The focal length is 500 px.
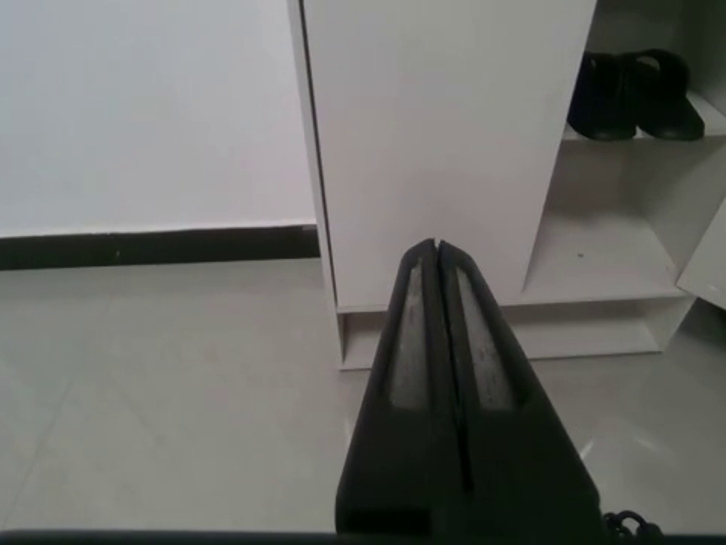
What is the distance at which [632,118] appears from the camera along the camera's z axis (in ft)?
1.650

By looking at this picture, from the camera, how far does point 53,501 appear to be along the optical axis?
587mm

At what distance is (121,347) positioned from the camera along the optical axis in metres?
0.731

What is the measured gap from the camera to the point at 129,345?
0.730 meters

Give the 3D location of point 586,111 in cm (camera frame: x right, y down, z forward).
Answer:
(23.4, -16.9, 50.3)

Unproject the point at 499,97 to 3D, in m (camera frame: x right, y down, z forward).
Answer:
(0.115, -0.146, 0.406)

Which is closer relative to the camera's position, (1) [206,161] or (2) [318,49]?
(2) [318,49]

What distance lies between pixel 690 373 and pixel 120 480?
0.757 metres

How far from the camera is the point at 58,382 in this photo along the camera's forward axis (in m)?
0.697

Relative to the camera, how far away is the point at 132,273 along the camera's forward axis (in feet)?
2.716

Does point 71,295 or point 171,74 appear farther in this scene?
point 71,295

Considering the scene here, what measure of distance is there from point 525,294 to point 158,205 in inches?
21.93

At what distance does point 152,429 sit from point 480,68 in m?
0.567

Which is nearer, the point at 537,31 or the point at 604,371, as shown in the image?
the point at 537,31

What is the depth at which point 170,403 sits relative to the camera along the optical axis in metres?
0.663

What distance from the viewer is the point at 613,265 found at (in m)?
0.633

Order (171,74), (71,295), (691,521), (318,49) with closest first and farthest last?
(318,49) → (691,521) → (171,74) → (71,295)

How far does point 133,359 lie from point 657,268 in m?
0.727

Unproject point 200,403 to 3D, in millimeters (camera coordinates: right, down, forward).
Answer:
(-212, 172, 661)

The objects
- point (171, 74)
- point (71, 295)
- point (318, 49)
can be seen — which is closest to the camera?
point (318, 49)

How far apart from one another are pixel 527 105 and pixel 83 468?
637 millimetres

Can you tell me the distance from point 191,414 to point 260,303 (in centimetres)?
19.3

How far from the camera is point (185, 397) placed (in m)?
0.669
